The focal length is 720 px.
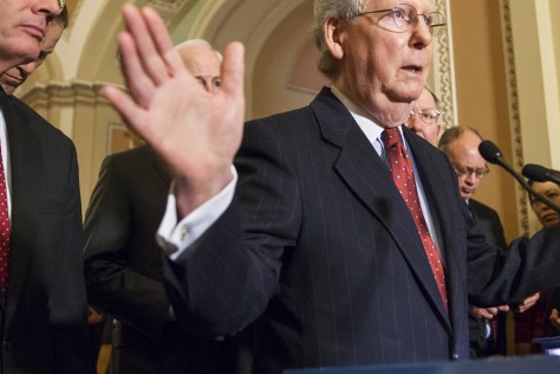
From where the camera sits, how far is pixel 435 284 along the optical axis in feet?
4.38

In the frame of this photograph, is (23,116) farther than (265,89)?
No

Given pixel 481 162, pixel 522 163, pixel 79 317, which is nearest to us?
pixel 79 317

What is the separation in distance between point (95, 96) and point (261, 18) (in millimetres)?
2491

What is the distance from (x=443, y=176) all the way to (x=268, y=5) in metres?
7.82

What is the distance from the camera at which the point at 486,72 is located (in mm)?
4338

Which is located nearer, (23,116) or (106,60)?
(23,116)

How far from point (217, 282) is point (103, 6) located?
8.98 metres

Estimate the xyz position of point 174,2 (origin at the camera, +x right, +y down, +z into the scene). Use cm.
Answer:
(-138, -240, 934)

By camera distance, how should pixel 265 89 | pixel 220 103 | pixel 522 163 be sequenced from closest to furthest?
pixel 220 103
pixel 522 163
pixel 265 89

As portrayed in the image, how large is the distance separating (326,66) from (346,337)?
2.34 ft

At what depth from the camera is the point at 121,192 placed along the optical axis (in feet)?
6.85

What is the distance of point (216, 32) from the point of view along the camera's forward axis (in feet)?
30.3

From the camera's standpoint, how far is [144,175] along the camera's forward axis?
2124 millimetres

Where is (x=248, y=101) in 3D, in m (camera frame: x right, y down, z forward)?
(-0.40, -1.09, 9.10)

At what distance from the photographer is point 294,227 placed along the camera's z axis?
4.24 ft

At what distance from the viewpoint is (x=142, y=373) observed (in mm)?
1955

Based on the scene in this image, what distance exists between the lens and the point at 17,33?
1.55 meters

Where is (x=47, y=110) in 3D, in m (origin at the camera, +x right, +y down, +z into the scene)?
(-3.11, -1.03, 9.75)

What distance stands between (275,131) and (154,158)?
2.85 feet

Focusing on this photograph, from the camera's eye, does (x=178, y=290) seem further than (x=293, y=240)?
No

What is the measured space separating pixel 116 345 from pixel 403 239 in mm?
1071

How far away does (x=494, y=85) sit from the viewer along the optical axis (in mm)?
4292
